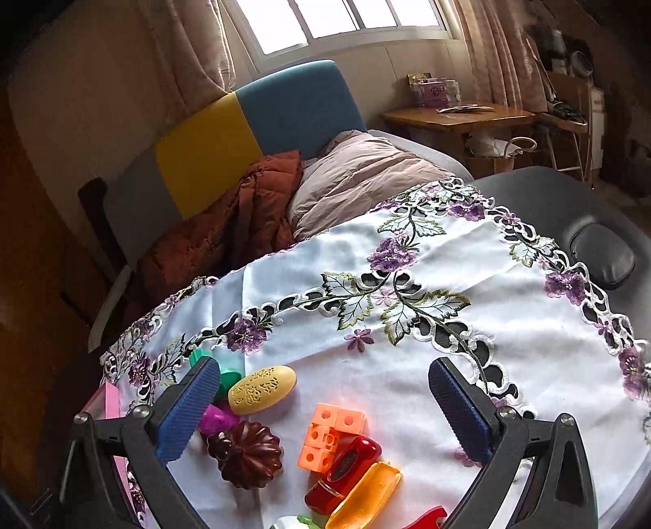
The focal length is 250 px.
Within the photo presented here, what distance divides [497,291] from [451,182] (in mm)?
261

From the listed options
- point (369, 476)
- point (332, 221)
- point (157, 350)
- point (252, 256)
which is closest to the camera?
point (369, 476)

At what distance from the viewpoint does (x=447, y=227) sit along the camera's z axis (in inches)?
12.42

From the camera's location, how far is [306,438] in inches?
7.00

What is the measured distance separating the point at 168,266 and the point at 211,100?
0.653 meters

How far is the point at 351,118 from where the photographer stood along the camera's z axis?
741mm

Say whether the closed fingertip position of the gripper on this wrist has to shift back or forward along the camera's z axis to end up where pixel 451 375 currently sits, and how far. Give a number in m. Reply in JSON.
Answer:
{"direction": "back", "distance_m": 0.040}

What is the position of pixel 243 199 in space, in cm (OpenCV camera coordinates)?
(-19.8, -21.2, 57.5)

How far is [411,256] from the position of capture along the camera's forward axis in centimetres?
30.2

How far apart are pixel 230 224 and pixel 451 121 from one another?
0.755 metres

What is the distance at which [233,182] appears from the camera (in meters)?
0.785

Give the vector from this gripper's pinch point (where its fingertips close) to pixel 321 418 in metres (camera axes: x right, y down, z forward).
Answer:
(-0.003, 0.072, 0.055)

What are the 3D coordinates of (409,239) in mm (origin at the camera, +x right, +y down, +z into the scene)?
(117, -61, 323)

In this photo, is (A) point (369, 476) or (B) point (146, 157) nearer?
(A) point (369, 476)

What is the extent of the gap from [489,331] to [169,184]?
3.323ft

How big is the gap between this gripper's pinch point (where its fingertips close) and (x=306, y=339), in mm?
145

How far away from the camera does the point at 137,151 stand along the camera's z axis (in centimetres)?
82.1

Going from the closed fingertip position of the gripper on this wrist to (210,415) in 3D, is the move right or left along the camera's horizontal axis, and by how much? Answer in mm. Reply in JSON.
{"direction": "left", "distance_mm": 112}

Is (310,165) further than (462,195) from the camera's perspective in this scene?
Yes

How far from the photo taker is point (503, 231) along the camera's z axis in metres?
0.273

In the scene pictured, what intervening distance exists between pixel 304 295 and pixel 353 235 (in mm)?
122

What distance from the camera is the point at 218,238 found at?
0.605 m

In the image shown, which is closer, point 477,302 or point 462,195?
point 477,302

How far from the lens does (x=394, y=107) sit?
3.155ft

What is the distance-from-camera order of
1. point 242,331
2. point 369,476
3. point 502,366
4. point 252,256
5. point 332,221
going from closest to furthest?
point 369,476 → point 502,366 → point 242,331 → point 332,221 → point 252,256

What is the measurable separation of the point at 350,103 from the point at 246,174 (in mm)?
461

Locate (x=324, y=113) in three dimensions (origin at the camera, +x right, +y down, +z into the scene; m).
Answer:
(0.004, -0.594, 0.721)
